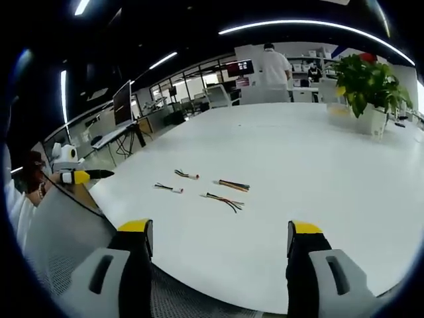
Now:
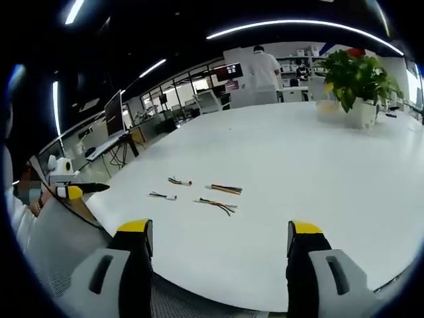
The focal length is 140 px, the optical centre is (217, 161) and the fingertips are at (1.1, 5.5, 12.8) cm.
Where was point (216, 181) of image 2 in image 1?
[224, 176]
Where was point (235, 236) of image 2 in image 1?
[240, 234]
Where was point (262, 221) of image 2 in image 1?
[268, 220]
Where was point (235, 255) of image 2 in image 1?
[239, 253]
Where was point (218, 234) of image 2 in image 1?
[223, 230]
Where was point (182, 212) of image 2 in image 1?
[187, 207]
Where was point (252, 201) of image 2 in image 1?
[259, 198]
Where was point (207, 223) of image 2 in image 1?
[212, 219]
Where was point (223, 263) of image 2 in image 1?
[226, 260]
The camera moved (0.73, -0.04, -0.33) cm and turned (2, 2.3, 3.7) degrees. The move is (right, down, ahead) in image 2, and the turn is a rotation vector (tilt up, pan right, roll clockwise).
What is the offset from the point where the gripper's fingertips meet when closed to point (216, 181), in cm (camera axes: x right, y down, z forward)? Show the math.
Match in image 1: (224, 176)
Lens distortion: small
Corrected for the turn = (224, 176) rotated by (-2, -2.3, -3.7) degrees = (220, 181)
Parallax in x = 220 − 216 = 4 px, too small to triangulate
Depth by eye ≈ 32.3 cm
Right of the camera = (x − centre x) × depth ÷ focal length = (216 − 217) × 32.3 ÷ 140 = -0.2 cm
Down from the camera = (y − centre y) × depth ÷ focal length = (181 − 161) × 32.3 ÷ 140 = 4.6 cm
From the fingertips = (right, down, depth) − fingertips = (-0.2, 4.6, 32.3) − (1.1, 5.5, 12.8) = (-1.3, -0.9, 19.5) cm
Between the fingers? no
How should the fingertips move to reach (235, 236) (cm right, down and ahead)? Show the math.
Match in image 1: (240, 234)
Lens distortion: too large to triangulate
Depth by eye ≈ 18.7 cm
Right of the camera ≈ 2.7 cm
Down from the camera ≈ 11.3 cm
From the fingertips = (right, down, depth) − fingertips = (2.7, 11.3, 18.7) − (1.1, 5.5, 12.8) = (1.6, 5.8, 5.9) cm
Between the fingers? no
